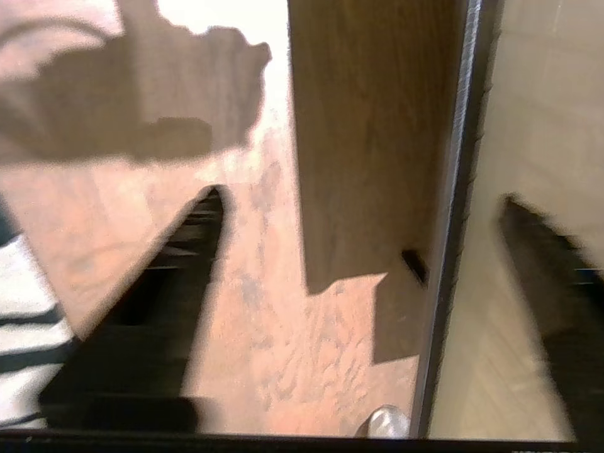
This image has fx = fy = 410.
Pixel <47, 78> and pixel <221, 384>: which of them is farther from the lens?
pixel <221, 384>

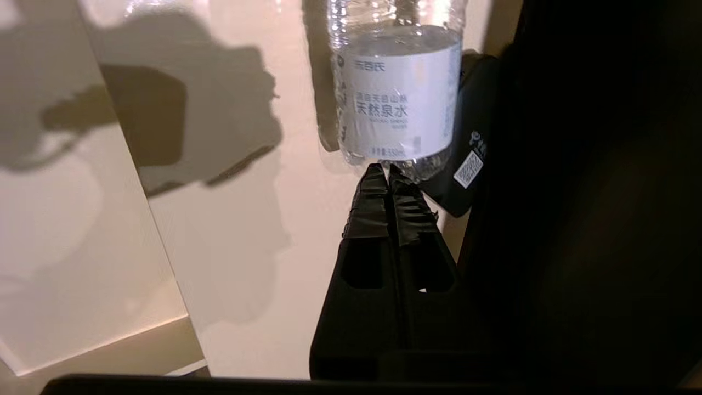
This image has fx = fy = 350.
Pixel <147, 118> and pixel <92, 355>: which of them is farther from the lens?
pixel <92, 355>

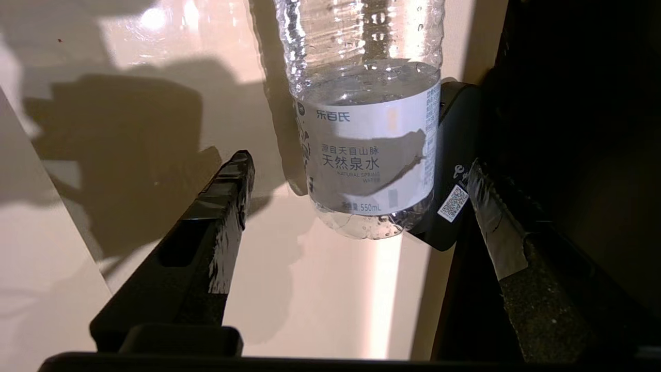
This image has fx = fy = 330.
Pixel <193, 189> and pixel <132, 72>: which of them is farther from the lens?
pixel <193, 189>

